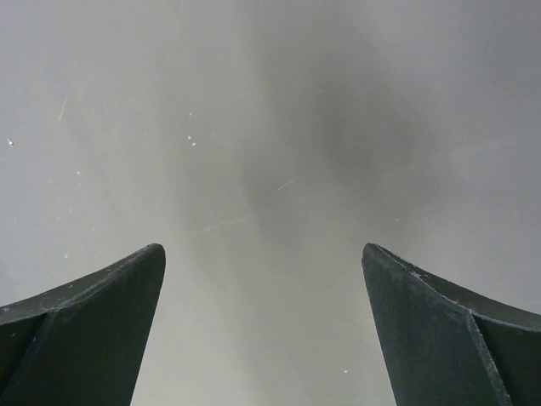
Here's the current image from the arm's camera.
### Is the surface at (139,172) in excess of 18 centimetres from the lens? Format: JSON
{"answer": true}

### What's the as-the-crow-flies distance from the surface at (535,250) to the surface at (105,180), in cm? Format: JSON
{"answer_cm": 27.4}

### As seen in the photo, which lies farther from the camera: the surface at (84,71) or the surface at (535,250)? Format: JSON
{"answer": "surface at (84,71)"}

